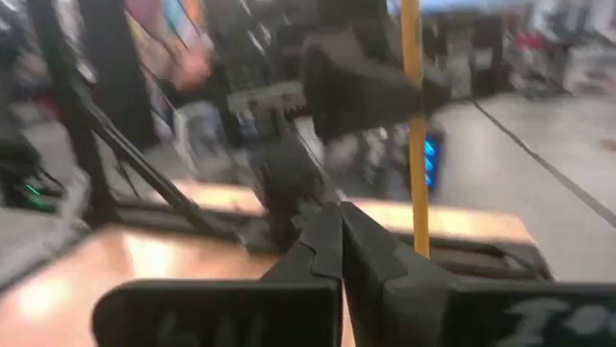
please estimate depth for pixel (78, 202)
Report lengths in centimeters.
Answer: 54.9 centimeters, roughly.
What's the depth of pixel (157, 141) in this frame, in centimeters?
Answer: Pixel (157, 141) sits about 313.5 centimeters away.
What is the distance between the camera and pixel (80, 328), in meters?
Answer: About 0.387 meters.
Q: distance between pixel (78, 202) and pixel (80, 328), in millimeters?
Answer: I get 247 millimeters.
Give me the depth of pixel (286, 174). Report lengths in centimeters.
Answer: The depth is 45.2 centimeters.
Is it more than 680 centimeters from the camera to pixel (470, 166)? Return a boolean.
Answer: false
